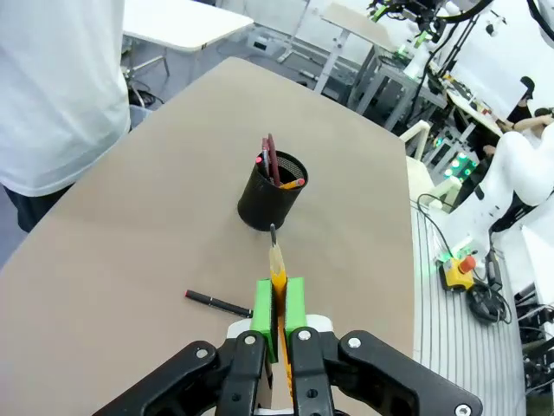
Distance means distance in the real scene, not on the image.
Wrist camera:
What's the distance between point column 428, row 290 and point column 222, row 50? about 3309 mm
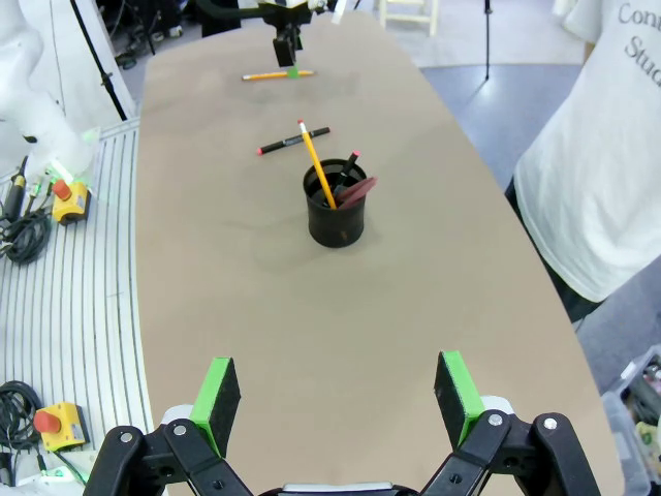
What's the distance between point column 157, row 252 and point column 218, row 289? about 126 mm
